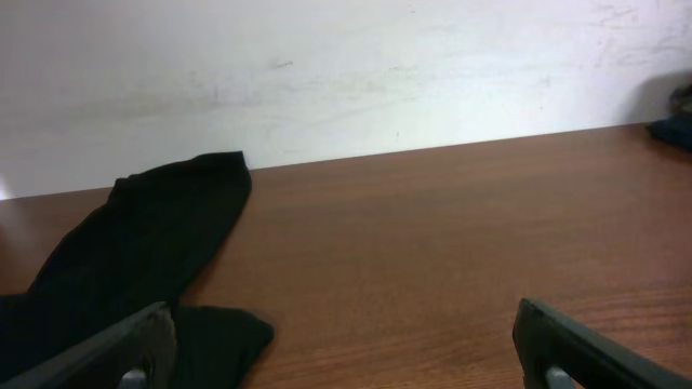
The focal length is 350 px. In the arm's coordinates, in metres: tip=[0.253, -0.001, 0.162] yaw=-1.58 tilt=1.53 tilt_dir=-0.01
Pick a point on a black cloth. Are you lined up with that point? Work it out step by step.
Black cloth: pixel (123, 265)
Going straight down, the gripper lands: below the image
Error right in the image ≈ -0.266 m
Error up in the image ≈ 0.241 m
Image right, in the arm's axes = (cos(yaw), sin(yaw)) = (cos(-1.58), sin(-1.58)) = (-0.009, -1.000)
Image up, in the arm's axes = (-sin(yaw), cos(yaw)) = (1.000, -0.009)
Move = error right × image right + error up × image up = -0.266 × (-0.009, -1.000) + 0.241 × (1.000, -0.009) = (0.243, 0.264) m
Target = tip + move = (0.253, -0.001) + (0.243, 0.264) = (0.496, 0.263) m
Distance to move = √(0.243² + 0.264²) = 0.359 m
Lined up (within 0.02 m)? 0.359 ≥ 0.02, so no
